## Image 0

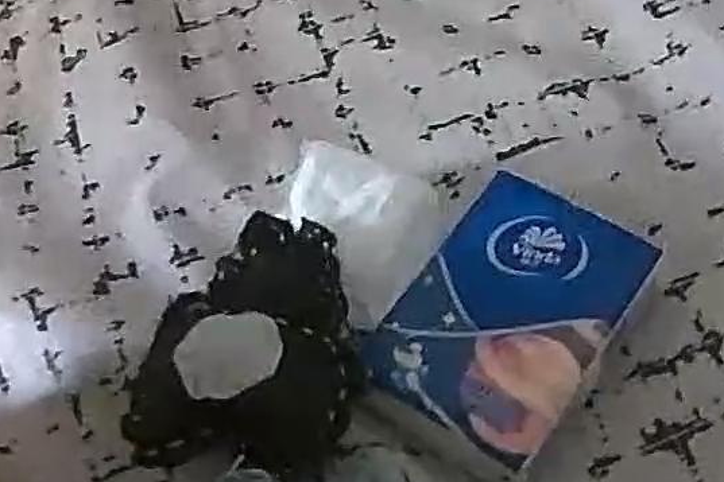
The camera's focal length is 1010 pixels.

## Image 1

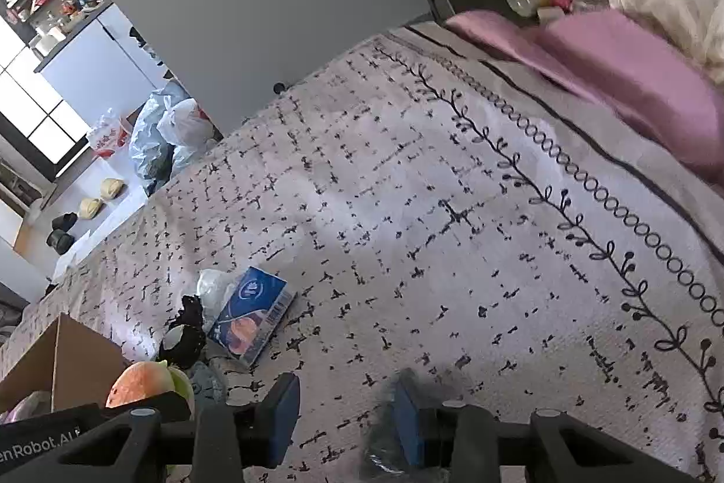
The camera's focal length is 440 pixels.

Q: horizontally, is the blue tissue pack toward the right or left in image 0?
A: right
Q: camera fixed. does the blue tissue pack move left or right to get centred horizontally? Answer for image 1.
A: right
